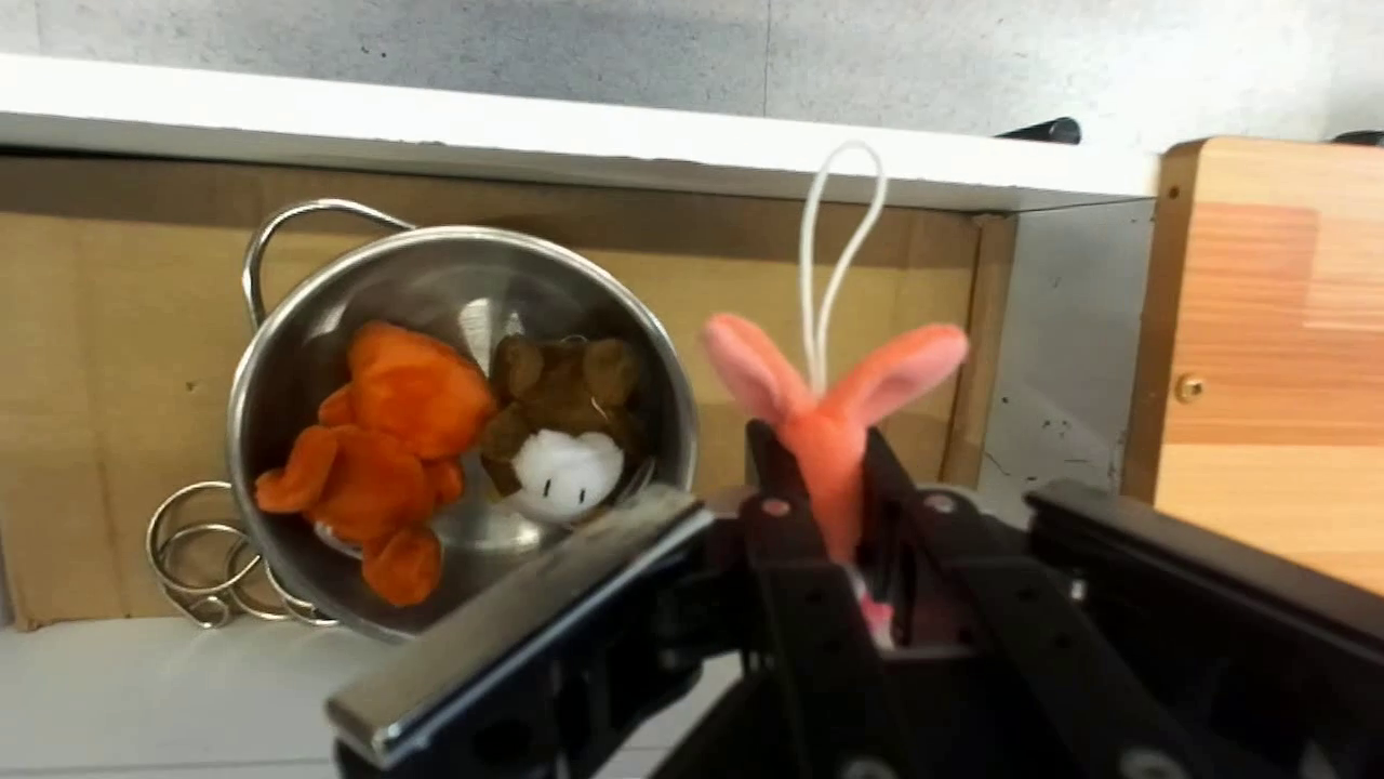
Would you mind estimating how wide the white muzzle at [568, 470] is?
(A) 5.8 centimeters (B) 3.0 centimeters (C) 11.3 centimeters (D) 21.8 centimeters
B
Depth to the pink plush toy at [828, 466], please.
(A) 20.7 centimeters (B) 14.5 centimeters
B
Between the orange plush toy at [400, 434] and the metal bowl at [433, 281], how far is it?
(A) 2.3 centimeters (B) 4.7 centimeters (C) 1.2 centimeters
B
What is the Euclidean distance between the white muzzle at [568, 470] and the pink plush toy at [828, 466]?
(A) 34.3 centimeters (B) 23.2 centimeters (C) 15.7 centimeters (D) 10.6 centimeters
D
